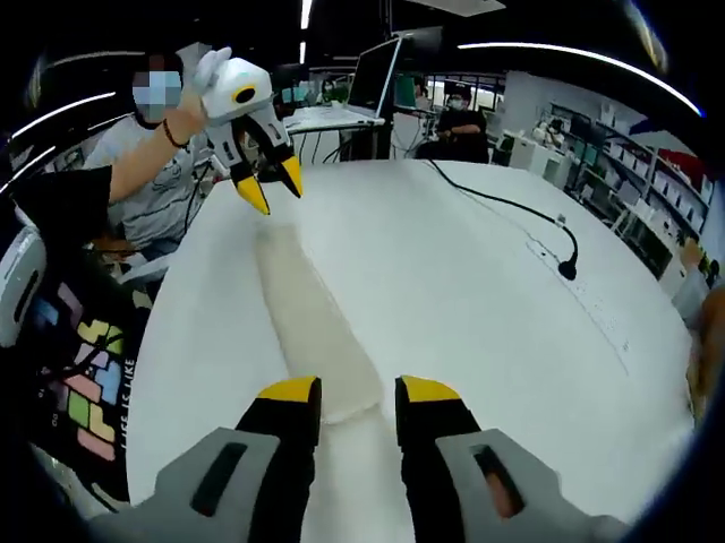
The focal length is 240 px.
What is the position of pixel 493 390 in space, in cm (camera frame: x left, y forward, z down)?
(-11.4, 16.3, 10.4)

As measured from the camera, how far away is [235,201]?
0.42 m

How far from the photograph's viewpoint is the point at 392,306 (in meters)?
0.24

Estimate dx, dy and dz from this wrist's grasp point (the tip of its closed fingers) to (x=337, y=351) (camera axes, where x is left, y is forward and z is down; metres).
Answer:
(0.030, 0.061, 0.012)

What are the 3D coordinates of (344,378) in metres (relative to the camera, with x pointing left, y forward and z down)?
(0.012, 0.171, 0.084)

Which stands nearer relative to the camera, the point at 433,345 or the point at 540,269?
the point at 433,345

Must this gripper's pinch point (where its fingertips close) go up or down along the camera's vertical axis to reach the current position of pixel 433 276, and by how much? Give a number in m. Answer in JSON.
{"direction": "up", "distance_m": 0.048}

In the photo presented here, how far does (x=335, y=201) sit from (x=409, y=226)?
14.2 centimetres

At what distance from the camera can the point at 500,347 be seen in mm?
195

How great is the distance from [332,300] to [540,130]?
416.9 centimetres

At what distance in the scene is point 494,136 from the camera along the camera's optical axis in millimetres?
2608

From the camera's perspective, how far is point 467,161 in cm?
183.2

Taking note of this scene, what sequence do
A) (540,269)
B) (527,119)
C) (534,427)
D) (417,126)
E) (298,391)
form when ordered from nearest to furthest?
1. (298,391)
2. (534,427)
3. (540,269)
4. (417,126)
5. (527,119)

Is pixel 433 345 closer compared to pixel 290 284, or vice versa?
pixel 433 345

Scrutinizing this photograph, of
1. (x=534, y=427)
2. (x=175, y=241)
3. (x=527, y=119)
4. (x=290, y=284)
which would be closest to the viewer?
(x=534, y=427)

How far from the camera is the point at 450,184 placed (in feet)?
1.65

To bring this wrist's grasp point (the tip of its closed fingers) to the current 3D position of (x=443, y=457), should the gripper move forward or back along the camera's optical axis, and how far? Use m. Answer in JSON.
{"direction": "back", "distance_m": 0.078}

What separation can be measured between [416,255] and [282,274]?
0.17 m

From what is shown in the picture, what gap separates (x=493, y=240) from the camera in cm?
33.6

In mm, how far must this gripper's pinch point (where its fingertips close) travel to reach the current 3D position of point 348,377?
56

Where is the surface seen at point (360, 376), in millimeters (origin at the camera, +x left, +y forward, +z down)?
(-1, 172, 82)

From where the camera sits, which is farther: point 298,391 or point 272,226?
point 272,226

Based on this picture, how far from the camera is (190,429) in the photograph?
122 mm

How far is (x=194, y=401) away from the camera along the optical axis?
5.61 inches

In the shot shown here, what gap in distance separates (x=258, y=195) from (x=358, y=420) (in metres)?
0.24

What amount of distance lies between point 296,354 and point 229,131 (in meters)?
0.25

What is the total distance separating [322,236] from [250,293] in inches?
5.06
